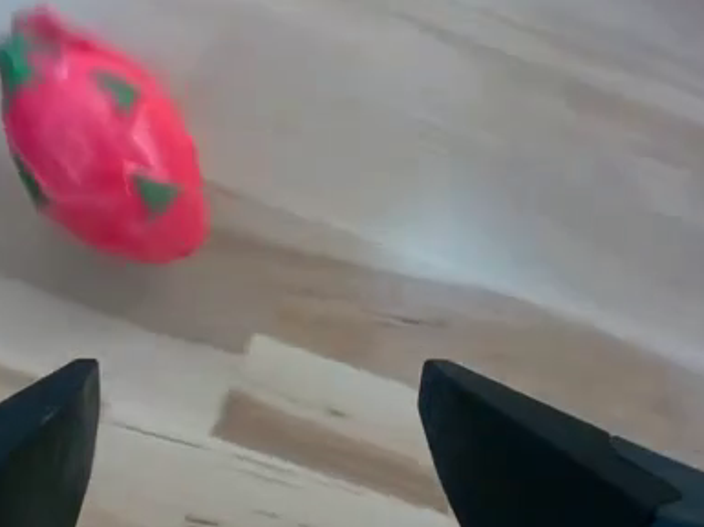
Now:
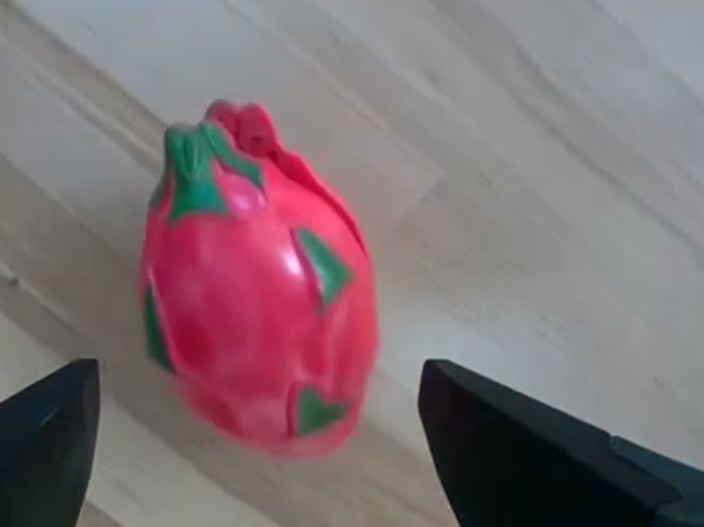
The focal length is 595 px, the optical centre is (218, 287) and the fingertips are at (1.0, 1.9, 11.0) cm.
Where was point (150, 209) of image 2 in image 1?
[1, 104]
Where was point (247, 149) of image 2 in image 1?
[47, 38]
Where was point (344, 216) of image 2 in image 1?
[131, 59]
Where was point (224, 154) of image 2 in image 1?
[31, 46]
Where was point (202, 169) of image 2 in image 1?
[18, 58]
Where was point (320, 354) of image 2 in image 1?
[137, 147]
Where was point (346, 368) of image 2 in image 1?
[170, 159]
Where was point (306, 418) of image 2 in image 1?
[151, 197]
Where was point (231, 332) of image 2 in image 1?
[72, 151]
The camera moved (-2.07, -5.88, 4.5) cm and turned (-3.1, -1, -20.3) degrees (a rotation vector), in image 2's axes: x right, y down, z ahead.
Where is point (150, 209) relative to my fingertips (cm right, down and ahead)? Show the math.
In image 1: (1, 104)
Lens distortion: small
Corrected for the turn = (1, 104) rotated by (3.1, 1, 20.3) degrees = (92, 6)
Shift in y = 6 - 209 = -203 px
Pixels from centre = 6 - 287 = -281 px
Depth = (focal length * move down - pixels from centre * move ahead) / shift = (595 * (-5.88) - (-281) * 4.5) / (-203) = (-3498.6 - (-1264.5)) / (-203) = -2234.1 / (-203) = 11.0 cm
Right of the camera = (x - centre x) * depth / focal length = (150 - 218) * 11.0 / 595 = -1.3 cm
Down from the camera = (y - centre y) * depth / focal length = (209 - 287) * 11.0 / 595 = -1.4 cm
Offset = (right, down, depth) - fingertips = (-1.3, -1.4, 11.0) - (1.0, 1.9, 11.0) = (-2.3, -3.3, 0.0) cm
Would closing now pinch that exact spot? no
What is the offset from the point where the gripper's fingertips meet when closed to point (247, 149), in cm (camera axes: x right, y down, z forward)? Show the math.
In image 1: (47, 38)
Lens distortion: small
Corrected for the turn = (47, 38) rotated by (3.1, 1, 20.3) degrees = (158, -43)
Shift in y = -43 - 149 = -192 px
Pixels from centre = -43 - 287 = -330 px
Depth = (focal length * move down - pixels from centre * move ahead) / shift = (595 * (-5.88) - (-330) * 4.5) / (-192) = (-3498.6 - (-1485)) / (-192) = -2013.6 / (-192) = 10.5 cm
Right of the camera = (x - centre x) * depth / focal length = (247 - 218) * 10.5 / 595 = 0.5 cm
Down from the camera = (y - centre y) * depth / focal length = (149 - 287) * 10.5 / 595 = -2.4 cm
Offset = (right, down, depth) - fingertips = (0.5, -2.4, 10.5) - (1.0, 1.9, 11.0) = (-0.5, -4.3, -0.5) cm
Would closing now pinch that exact spot? no
